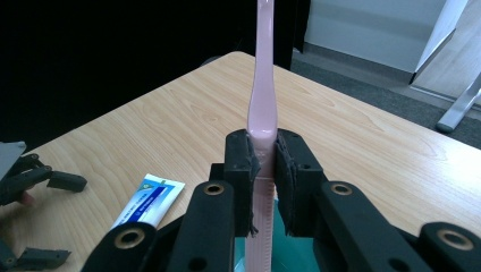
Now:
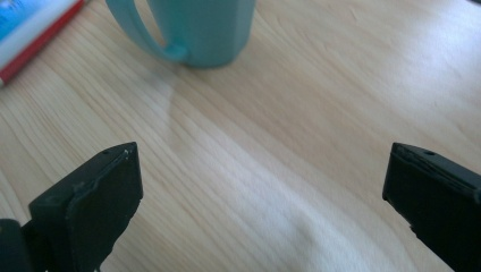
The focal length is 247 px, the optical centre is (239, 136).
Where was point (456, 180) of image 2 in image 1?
on the gripper
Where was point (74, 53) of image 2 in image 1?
out of view
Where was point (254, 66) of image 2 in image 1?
out of view
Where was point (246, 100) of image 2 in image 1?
out of view
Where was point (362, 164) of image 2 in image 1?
out of view
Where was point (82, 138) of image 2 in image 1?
out of view
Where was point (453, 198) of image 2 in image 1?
on the gripper
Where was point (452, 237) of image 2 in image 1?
on the gripper
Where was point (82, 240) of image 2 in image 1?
on the gripper
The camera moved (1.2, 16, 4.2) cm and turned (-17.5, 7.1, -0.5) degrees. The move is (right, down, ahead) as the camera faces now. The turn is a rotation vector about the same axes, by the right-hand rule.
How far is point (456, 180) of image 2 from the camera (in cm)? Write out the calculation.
Same point in image 1: it moves with the camera, so can't triangulate
Estimated depth ≈ 6.0 cm
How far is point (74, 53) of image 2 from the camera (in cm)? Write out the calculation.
Same point in image 1: out of view, so can't triangulate
Estimated depth ≈ 20.9 cm
